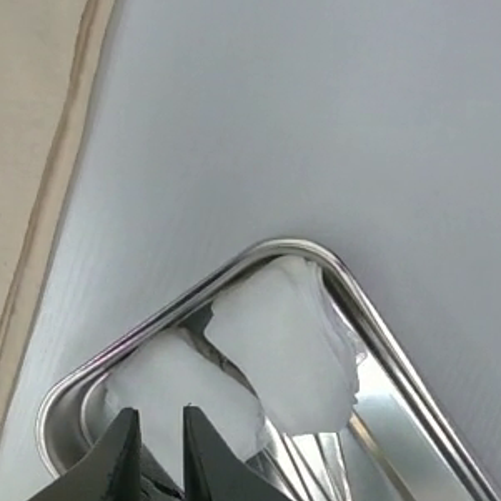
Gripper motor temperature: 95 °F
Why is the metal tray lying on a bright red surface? The surface under the tray is actually grey, not red.
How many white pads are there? There are two white pads.
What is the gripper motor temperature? The gripper motor temperature is 95 °F.
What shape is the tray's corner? Rounded
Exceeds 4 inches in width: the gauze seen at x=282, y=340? nope
